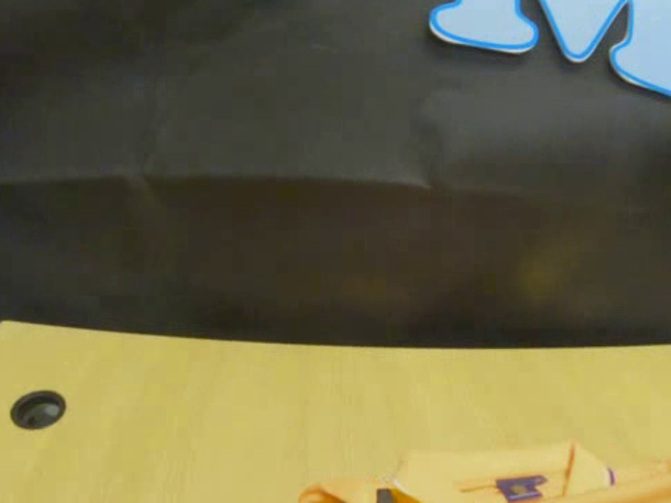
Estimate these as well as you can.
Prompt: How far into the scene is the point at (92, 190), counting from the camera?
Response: 458 millimeters.

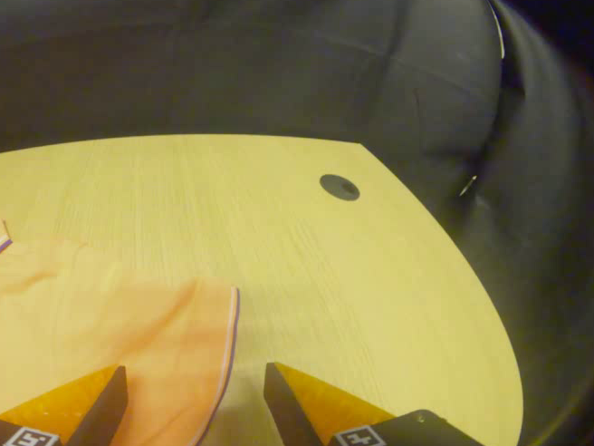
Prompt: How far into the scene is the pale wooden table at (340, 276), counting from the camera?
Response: 239 millimeters.

